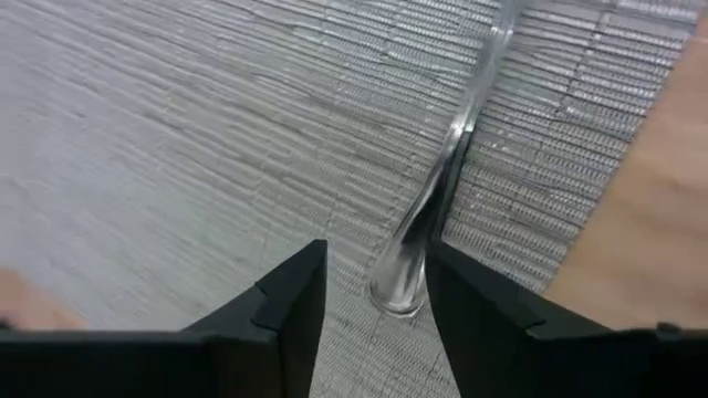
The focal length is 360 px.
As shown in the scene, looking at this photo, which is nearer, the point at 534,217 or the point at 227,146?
the point at 534,217

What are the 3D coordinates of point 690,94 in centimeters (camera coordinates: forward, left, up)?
(8.9, -8.4, 2.7)

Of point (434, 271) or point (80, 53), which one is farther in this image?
point (80, 53)

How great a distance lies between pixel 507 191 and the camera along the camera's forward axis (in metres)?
0.112

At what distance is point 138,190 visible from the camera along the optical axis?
19.2 centimetres

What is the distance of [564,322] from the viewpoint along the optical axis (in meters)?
0.060

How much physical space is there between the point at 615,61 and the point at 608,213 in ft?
0.136

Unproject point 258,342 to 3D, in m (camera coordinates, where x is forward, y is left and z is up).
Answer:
(0.053, 0.014, -0.021)

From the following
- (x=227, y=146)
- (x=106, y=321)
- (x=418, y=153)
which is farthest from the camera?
(x=106, y=321)

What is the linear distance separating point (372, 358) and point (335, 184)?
0.237 ft

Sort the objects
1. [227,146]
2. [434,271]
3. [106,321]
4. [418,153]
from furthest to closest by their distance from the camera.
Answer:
[106,321] → [227,146] → [418,153] → [434,271]

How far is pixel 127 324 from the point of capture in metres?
0.221

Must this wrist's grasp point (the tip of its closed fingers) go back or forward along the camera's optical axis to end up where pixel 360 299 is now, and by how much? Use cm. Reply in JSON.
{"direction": "forward", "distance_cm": 3.3}

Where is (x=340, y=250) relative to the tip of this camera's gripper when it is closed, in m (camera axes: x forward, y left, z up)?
(0.033, 0.016, -0.001)

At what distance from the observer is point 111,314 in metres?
0.228

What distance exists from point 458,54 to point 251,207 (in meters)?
0.104

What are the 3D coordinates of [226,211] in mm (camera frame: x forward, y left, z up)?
(167, 59, -5)

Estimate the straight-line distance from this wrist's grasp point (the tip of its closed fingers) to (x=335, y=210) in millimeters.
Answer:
39

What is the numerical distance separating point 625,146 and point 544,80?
28 mm

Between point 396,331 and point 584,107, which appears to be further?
point 396,331

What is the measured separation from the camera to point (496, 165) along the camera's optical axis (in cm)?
11.2

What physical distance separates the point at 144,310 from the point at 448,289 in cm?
19.7

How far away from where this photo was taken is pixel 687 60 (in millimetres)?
88

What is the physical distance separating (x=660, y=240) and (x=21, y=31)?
1.072 feet

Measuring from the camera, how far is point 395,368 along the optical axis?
141 millimetres

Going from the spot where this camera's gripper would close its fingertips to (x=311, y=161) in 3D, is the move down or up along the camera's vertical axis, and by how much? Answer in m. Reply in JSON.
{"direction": "up", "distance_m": 0.034}

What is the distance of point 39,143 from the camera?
22.9 cm
